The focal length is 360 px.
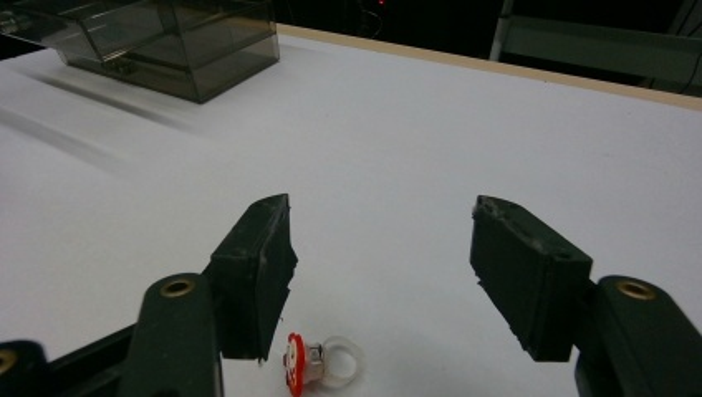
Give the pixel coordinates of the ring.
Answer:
(318, 364)

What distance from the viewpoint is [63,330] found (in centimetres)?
17.6

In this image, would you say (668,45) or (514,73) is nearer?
(514,73)

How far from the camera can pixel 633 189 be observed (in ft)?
0.830

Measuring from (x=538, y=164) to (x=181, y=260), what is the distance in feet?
0.855

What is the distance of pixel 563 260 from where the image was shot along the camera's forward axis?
0.223 ft

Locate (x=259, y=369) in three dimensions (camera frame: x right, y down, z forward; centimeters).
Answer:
(-4.1, 7.7, 16.1)

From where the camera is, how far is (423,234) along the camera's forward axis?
22.3 centimetres

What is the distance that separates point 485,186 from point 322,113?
0.546 ft

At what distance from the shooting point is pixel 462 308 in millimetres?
183

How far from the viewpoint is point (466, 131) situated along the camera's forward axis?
1.029 ft

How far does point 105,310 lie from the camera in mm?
184

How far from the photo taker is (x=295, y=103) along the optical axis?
0.358 metres

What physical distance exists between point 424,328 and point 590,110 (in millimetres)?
296

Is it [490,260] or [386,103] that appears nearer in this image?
[490,260]

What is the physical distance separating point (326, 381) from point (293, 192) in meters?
0.132

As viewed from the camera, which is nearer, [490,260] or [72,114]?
[490,260]

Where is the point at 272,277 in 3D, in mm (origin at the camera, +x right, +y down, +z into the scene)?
(-17, 18, 80)
